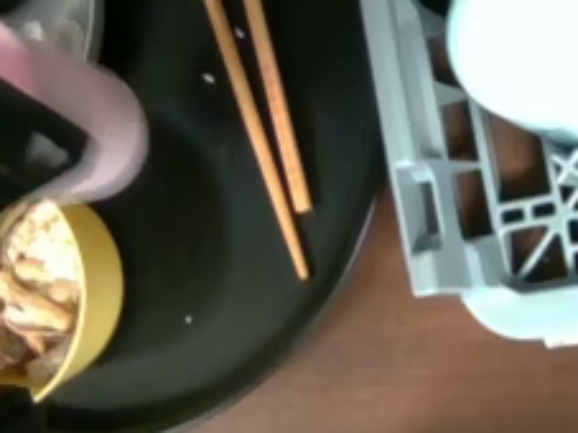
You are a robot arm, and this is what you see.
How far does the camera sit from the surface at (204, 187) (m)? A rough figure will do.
around 0.43m

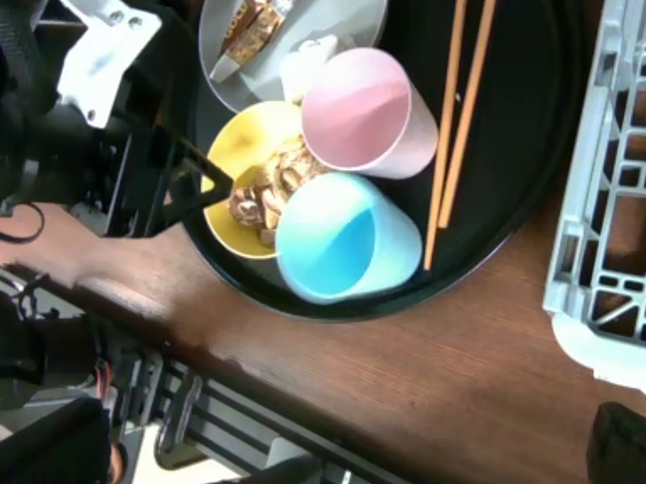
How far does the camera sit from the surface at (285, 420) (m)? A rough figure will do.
around 0.43m

